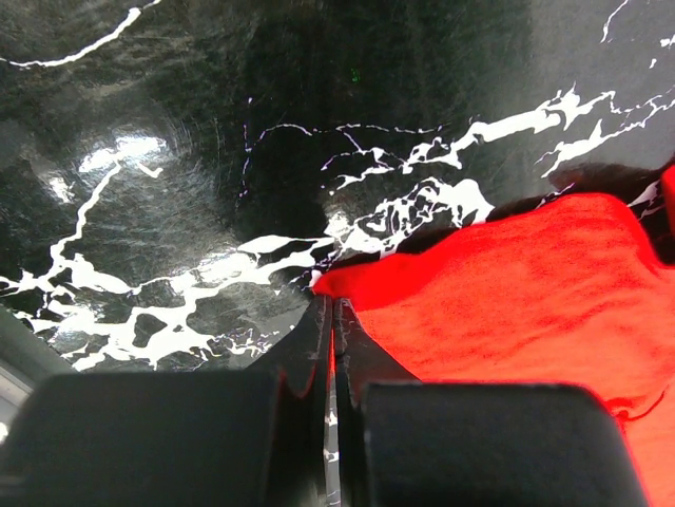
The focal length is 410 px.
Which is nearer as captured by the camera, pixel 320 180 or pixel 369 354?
pixel 369 354

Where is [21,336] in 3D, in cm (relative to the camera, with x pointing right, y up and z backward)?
(-10.6, -2.6, -13.6)

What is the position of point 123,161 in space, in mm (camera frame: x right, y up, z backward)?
(-57, 25, -108)

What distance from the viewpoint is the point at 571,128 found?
0.419 feet

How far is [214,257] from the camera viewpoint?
0.13 m

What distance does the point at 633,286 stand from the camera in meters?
0.17

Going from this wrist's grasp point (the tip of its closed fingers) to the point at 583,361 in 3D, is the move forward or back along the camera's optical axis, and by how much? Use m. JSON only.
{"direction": "forward", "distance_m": 0.053}

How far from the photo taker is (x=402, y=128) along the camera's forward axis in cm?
11.7

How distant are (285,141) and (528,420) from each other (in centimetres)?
9.7

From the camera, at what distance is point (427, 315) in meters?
0.16

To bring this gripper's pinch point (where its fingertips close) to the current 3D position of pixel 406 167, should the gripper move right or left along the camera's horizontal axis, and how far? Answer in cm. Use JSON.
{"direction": "right", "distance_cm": 2.2}

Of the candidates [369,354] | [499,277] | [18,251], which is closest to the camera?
[369,354]

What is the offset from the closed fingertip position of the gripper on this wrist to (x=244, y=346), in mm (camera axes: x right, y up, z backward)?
(-35, -15, -10)

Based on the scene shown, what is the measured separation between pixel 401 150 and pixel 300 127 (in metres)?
0.03

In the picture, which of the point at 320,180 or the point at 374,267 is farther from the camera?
the point at 374,267

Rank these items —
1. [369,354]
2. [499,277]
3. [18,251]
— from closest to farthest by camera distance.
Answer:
[369,354] < [18,251] < [499,277]

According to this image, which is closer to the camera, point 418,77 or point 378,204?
point 418,77

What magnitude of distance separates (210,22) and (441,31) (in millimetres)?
56

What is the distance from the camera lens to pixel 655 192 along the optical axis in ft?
0.50

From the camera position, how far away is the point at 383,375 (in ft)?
0.27

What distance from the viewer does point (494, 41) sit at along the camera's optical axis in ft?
0.35

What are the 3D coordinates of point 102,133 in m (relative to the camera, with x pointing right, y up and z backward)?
(-0.059, 0.031, -0.103)

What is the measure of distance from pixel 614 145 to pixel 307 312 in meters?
0.12

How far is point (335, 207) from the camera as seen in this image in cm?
12.9

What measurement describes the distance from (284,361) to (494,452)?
0.06 metres

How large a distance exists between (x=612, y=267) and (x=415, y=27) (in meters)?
0.12

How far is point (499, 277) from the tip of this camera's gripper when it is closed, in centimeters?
6.3
